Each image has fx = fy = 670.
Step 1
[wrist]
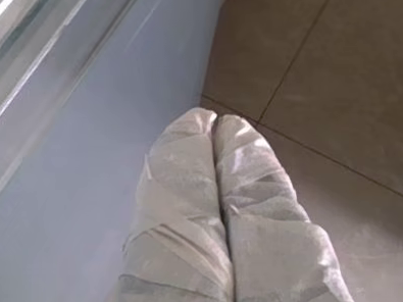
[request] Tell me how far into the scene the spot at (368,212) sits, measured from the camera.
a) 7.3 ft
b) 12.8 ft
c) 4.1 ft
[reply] c) 4.1 ft
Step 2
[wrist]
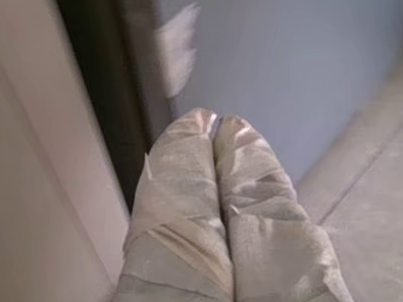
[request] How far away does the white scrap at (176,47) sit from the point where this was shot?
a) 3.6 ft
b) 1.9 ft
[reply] b) 1.9 ft
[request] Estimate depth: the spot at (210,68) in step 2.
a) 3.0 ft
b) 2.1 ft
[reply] b) 2.1 ft
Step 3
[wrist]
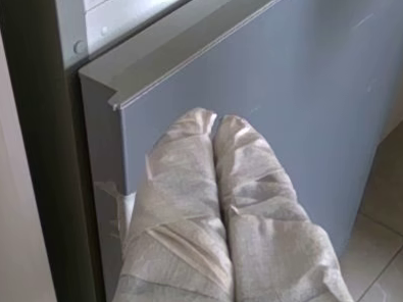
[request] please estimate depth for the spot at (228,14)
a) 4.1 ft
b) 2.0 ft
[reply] b) 2.0 ft
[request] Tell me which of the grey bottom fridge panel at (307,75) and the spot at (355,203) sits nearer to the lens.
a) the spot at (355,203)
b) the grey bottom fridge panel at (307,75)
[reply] b) the grey bottom fridge panel at (307,75)
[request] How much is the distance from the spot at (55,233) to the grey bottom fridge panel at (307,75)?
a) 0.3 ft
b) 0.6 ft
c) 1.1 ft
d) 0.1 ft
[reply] c) 1.1 ft
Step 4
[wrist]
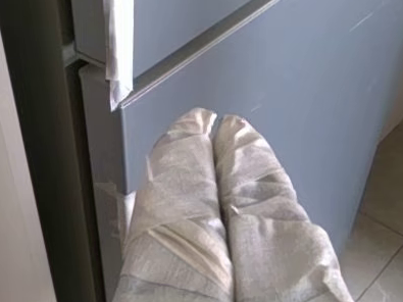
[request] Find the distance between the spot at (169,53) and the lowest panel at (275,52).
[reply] 0.5 ft.
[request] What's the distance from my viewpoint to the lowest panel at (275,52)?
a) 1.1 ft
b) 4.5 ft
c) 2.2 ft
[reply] c) 2.2 ft
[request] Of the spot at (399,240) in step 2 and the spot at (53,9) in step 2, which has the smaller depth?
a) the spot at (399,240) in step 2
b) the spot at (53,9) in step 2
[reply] b) the spot at (53,9) in step 2
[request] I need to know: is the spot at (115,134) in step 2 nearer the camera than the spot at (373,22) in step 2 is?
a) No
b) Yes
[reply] b) Yes
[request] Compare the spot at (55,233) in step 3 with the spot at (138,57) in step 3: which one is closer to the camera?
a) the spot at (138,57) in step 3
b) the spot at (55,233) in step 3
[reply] a) the spot at (138,57) in step 3
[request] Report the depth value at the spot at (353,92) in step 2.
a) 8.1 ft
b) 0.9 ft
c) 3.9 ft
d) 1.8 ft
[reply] c) 3.9 ft
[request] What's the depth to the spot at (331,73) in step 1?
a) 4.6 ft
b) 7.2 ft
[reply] a) 4.6 ft
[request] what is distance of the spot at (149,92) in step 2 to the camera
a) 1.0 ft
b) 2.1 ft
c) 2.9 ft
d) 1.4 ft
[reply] b) 2.1 ft
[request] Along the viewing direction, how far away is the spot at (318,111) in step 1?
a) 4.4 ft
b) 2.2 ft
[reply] a) 4.4 ft
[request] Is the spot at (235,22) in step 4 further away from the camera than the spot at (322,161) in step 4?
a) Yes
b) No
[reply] b) No
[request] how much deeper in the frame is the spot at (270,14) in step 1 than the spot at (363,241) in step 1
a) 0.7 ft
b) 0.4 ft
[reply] a) 0.7 ft
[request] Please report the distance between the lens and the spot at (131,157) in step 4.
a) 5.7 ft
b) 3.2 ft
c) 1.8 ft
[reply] c) 1.8 ft
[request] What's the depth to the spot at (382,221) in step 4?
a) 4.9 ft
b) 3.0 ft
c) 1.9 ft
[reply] a) 4.9 ft
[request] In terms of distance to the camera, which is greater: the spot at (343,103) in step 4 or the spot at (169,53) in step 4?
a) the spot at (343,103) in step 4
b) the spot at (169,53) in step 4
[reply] a) the spot at (343,103) in step 4
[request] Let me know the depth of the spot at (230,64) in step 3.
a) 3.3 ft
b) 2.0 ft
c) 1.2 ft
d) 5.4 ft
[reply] b) 2.0 ft
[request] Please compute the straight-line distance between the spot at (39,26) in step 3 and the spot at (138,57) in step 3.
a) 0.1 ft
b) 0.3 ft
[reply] b) 0.3 ft
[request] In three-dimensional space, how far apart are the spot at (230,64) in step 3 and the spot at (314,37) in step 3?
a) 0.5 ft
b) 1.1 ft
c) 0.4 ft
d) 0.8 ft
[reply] a) 0.5 ft
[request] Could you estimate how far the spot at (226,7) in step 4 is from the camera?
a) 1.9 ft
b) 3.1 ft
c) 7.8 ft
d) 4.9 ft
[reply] a) 1.9 ft
